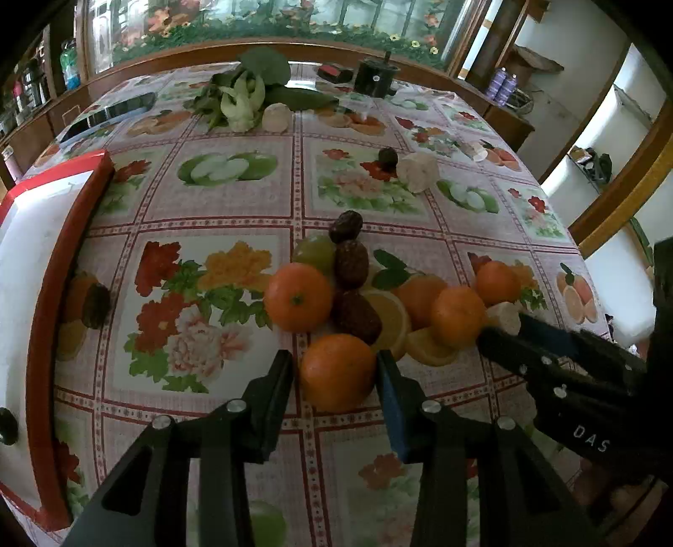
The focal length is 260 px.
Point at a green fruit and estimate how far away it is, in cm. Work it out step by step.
Pixel: (313, 251)
Endpoints: (299, 243), (333, 259)
Span in pixels = sqrt((333 - 299)**2 + (259 - 243)**2) = 38 px
Real span ~ 2.1 cm
Distance = focal length * real span / span in pixels = 260 * 2.1 / 38 = 14.4 cm
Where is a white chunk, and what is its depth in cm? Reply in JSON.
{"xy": [276, 117], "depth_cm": 20.4}
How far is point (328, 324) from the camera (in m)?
0.139
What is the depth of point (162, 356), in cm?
11.1
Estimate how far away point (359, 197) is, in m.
0.193
